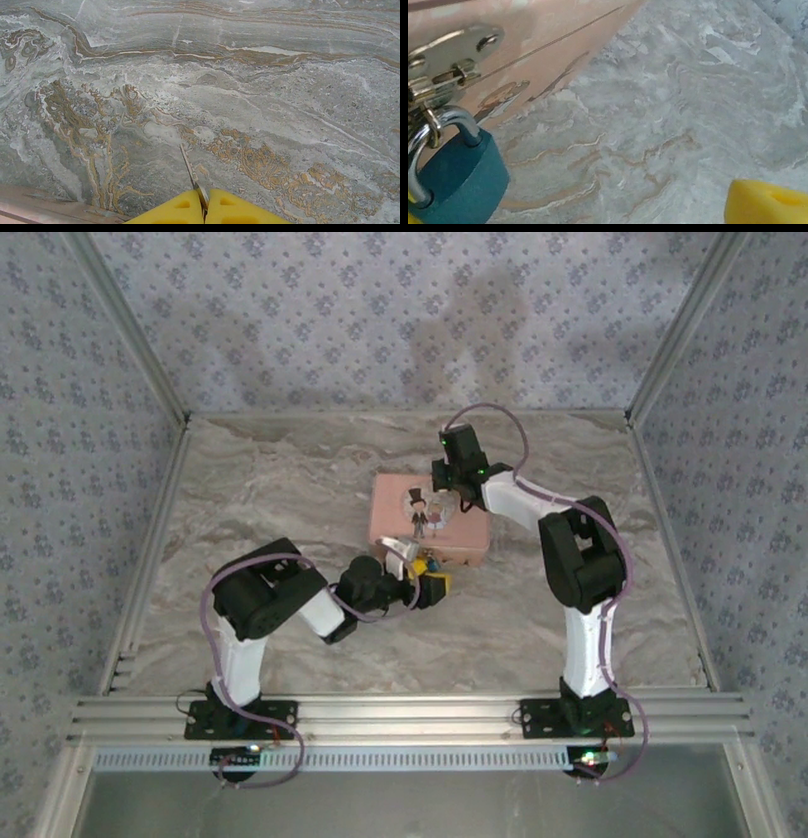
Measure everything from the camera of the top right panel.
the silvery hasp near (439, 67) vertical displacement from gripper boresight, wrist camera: Up: 4 centimeters
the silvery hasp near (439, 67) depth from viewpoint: 7 centimeters
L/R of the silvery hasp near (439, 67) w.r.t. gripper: Left
